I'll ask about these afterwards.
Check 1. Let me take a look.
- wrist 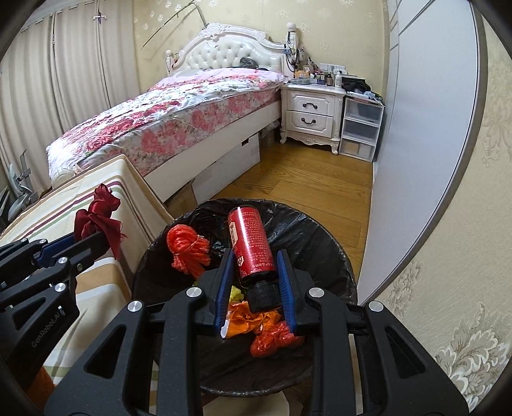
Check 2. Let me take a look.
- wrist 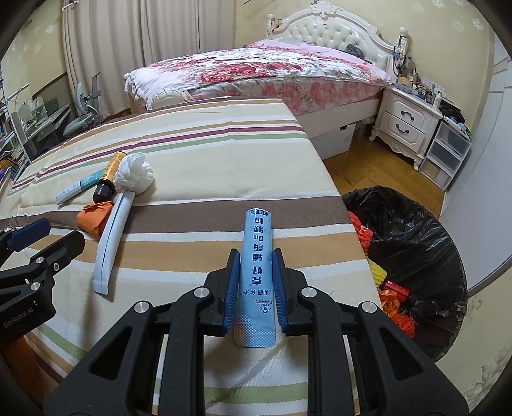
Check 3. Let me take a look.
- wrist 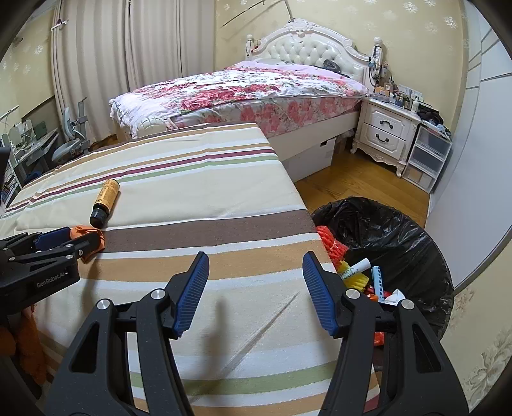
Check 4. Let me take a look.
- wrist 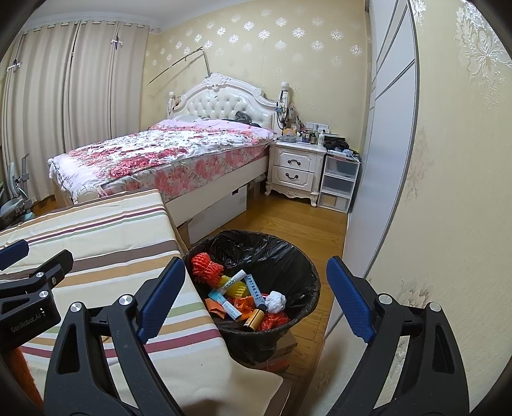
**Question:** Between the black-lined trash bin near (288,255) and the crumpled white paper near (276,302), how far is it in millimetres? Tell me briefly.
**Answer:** 114 millimetres or so.

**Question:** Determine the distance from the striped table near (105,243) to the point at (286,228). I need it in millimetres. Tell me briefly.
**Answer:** Roughly 1350 millimetres.

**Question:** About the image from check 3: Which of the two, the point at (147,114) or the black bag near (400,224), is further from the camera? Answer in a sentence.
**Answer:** That's the point at (147,114).

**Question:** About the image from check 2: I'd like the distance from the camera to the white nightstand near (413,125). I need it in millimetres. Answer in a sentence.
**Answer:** It's 1083 millimetres away.

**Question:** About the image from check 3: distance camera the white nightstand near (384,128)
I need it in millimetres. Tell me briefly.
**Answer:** Estimated at 1278 millimetres.

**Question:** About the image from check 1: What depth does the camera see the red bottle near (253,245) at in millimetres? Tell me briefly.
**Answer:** Looks like 116 millimetres.

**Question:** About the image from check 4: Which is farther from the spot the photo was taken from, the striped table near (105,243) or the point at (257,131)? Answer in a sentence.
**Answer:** The point at (257,131) is farther.

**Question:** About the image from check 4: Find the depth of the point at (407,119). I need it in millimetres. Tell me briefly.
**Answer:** Roughly 332 millimetres.

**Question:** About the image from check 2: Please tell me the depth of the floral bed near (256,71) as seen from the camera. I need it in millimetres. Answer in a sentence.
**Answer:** It's 598 millimetres away.

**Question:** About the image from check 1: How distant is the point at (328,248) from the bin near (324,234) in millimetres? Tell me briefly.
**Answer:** ~21 millimetres

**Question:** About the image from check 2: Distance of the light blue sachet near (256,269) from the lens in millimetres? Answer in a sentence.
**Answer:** I'd say 111 millimetres.

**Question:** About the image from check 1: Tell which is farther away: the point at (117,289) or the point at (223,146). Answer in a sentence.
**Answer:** The point at (223,146) is the more distant one.

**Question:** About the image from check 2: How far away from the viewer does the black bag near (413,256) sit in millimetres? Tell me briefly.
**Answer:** 241 millimetres.

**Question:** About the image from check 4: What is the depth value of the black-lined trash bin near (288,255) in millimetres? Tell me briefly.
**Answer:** Approximately 429 millimetres.

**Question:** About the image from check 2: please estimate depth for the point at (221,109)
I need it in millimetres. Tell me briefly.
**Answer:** Looks like 292 millimetres.

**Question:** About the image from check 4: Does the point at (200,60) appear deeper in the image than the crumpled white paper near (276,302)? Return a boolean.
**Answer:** true

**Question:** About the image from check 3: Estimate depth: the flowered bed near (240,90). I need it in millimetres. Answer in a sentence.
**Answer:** Its depth is about 702 millimetres.

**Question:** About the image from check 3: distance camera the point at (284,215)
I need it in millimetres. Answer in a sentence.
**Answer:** The camera is 184 millimetres from the point at (284,215).

